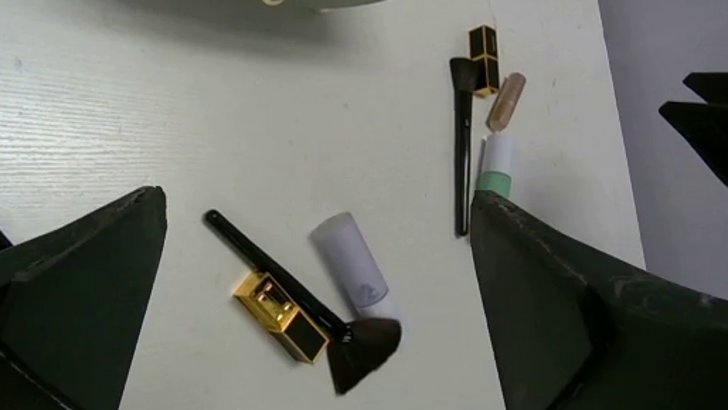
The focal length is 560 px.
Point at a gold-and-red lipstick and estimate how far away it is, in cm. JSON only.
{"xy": [278, 314], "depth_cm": 39.1}
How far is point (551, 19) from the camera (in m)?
0.745
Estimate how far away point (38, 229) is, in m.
0.329
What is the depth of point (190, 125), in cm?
40.0
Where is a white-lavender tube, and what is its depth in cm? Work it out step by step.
Pixel: (353, 263)
Edge pixels: (327, 220), (378, 317)
Span in the image = sqrt((378 - 327)**2 + (317 - 220)**2) = 110 px
Real span ~ 8.5 cm
Distance from the camera = focal length * real span / span in the image = 560 * 8.5 / 110 = 43.3 cm
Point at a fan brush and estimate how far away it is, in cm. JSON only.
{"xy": [366, 349], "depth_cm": 43.3}
